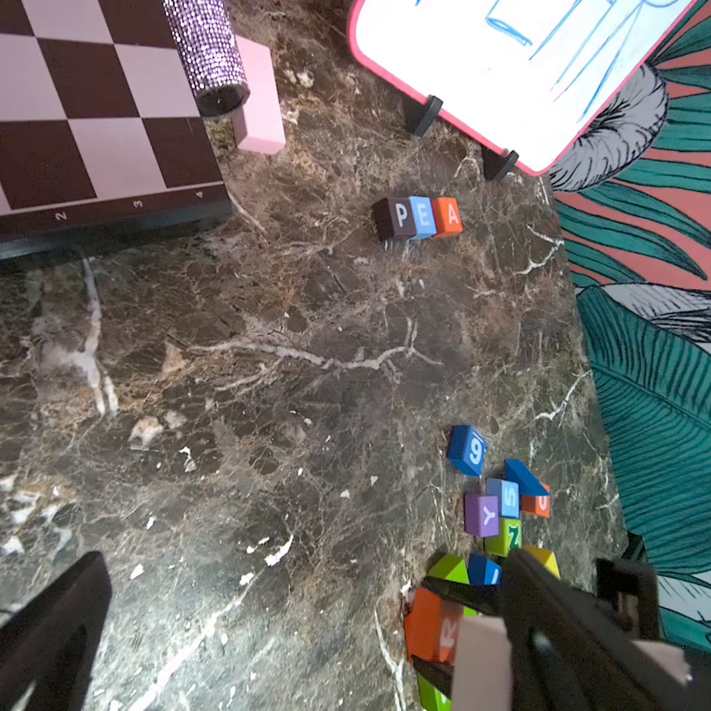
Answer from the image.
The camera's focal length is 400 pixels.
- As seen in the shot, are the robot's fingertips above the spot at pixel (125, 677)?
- Yes.
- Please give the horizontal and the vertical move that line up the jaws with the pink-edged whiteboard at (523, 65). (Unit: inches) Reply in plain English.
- Shift 7.9 inches to the right and 5.4 inches up.
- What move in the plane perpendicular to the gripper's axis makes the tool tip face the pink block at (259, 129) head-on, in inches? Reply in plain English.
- Roughly 1.0 inches to the left and 3.5 inches up.
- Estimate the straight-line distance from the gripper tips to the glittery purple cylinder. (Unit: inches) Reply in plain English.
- About 9.0 inches from the glittery purple cylinder.
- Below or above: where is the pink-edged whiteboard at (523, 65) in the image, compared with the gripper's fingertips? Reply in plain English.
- In the image, the pink-edged whiteboard at (523, 65) is above the gripper's fingertips.
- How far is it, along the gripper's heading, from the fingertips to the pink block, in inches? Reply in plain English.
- That'd be 8.2 inches.
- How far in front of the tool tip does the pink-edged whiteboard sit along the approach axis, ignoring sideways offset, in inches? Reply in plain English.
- Approx. 14.3 inches.
